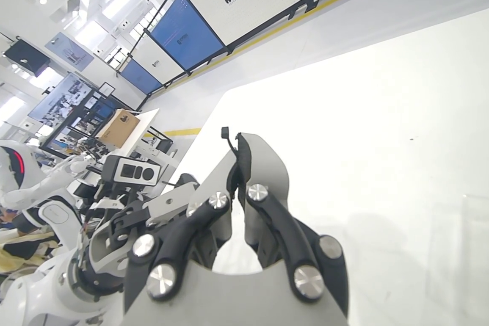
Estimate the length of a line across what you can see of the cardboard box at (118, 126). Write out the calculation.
Physical size ≈ 30.1 cm
Edges: (106, 144), (128, 112)
Size in pixels = √((128 − 106)² + (144 − 112)²) = 39 px
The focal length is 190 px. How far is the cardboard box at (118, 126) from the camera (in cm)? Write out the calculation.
Distance = focal length × physical size ÷ size in pixels = 190 × 30.1 ÷ 39 = 146.6 cm
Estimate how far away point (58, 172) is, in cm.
105.5
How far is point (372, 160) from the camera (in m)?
0.26
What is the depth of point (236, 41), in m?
2.90
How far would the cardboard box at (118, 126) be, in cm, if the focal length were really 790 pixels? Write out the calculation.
Distance = focal length × physical size ÷ size in pixels = 790 × 30.1 ÷ 39 = 609.7 cm
